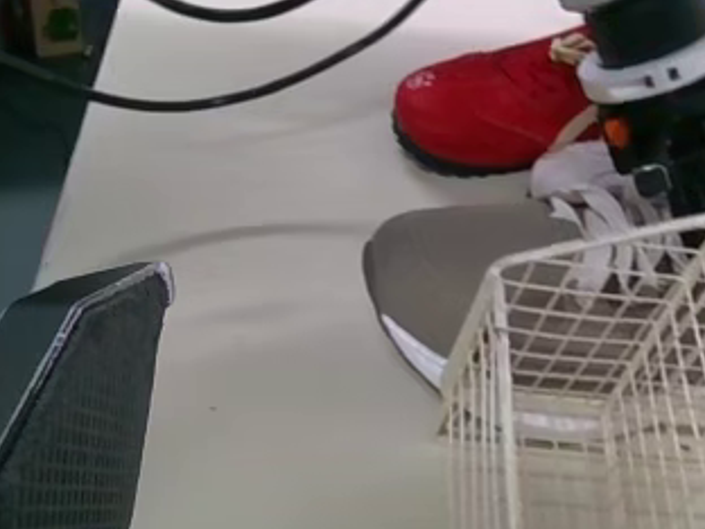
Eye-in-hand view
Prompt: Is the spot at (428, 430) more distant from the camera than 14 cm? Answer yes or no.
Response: yes

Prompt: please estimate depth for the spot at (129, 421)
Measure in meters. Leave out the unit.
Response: 0.091

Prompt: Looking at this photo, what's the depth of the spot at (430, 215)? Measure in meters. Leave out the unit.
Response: 0.351

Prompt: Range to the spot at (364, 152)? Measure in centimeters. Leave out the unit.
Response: 43.4

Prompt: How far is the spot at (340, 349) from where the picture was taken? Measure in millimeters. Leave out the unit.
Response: 355

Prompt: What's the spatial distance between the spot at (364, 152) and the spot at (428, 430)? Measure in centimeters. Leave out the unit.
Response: 15.6

